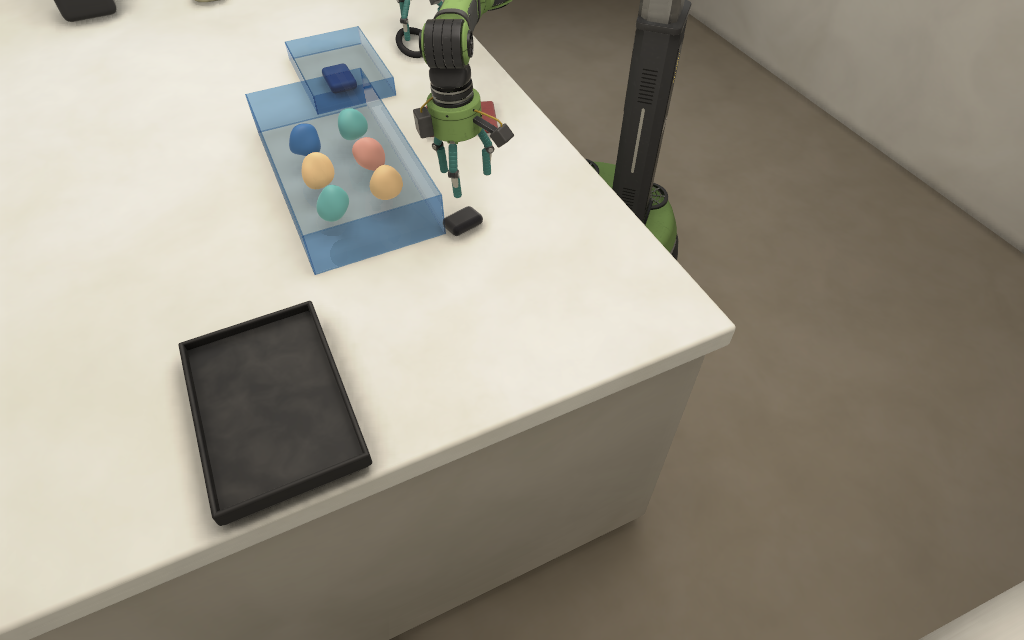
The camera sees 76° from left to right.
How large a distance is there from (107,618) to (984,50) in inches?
110.67

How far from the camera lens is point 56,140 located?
1.357 meters

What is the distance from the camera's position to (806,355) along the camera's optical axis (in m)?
2.006

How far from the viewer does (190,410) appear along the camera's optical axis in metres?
0.940

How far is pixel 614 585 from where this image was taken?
1565 millimetres

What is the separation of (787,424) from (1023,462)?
62.0 cm

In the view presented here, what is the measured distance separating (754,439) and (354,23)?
60.72 inches

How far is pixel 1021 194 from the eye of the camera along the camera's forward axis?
7.337 ft

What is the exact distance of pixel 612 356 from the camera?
1.005 m

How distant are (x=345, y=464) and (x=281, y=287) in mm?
388

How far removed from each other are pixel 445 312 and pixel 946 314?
1.841 meters

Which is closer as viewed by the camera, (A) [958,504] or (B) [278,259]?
(B) [278,259]

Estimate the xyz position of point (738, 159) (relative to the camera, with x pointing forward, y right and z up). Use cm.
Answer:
(263.7, 91.1, 64.6)

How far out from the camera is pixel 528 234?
1.179 meters

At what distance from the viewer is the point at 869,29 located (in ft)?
8.343

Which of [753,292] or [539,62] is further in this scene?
[539,62]

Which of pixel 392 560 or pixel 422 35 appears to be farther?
pixel 392 560

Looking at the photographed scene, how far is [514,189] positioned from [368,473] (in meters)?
0.627

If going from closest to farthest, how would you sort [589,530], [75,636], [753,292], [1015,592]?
[75,636] → [1015,592] → [589,530] → [753,292]

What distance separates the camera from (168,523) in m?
0.833

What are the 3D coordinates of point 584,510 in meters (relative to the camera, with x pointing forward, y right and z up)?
(1.399, 0.155, -0.407)

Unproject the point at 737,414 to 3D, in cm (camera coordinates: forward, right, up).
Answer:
(187.1, 64.4, -27.0)

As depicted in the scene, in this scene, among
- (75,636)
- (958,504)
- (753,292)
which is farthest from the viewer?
(753,292)
